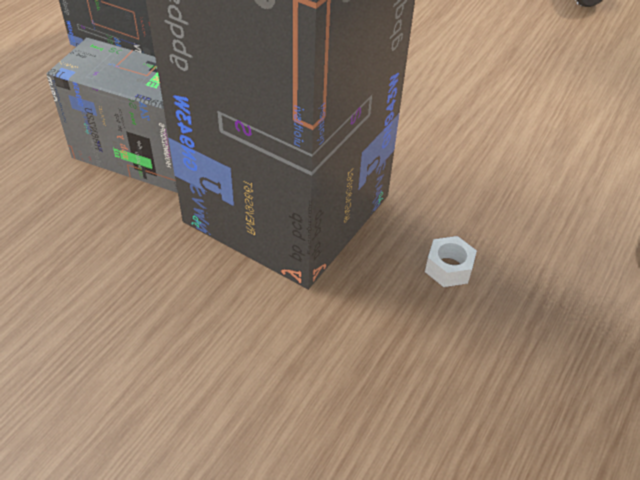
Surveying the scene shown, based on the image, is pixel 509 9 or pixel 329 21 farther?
pixel 509 9

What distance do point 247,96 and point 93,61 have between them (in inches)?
4.50

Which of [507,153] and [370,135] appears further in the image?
[507,153]

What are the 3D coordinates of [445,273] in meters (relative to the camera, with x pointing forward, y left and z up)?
(0.313, -0.054, -0.014)

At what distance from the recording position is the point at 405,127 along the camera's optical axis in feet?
1.281

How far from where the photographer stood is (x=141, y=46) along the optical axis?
40.3 centimetres

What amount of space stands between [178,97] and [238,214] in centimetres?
5.6

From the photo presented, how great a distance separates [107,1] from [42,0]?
9.8 cm

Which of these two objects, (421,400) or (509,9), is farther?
(509,9)

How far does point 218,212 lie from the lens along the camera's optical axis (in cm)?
31.6

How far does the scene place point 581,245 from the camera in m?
0.338

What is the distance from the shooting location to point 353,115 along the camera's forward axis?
0.897ft

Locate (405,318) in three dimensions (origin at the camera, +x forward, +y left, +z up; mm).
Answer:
(308, -36, -33)

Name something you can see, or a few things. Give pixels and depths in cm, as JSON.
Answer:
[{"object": "box", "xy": [114, 111], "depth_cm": 32.8}]

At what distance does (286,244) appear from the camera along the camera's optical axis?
0.302 meters

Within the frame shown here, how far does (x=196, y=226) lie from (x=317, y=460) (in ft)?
0.407

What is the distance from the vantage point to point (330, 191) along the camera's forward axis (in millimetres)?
287

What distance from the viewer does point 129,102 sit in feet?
1.048
